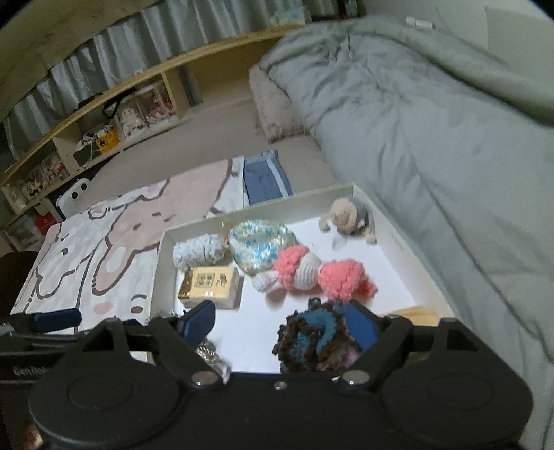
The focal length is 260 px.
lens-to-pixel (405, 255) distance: 11.5 inches
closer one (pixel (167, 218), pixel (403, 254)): pixel (403, 254)
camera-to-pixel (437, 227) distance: 10.5 inches
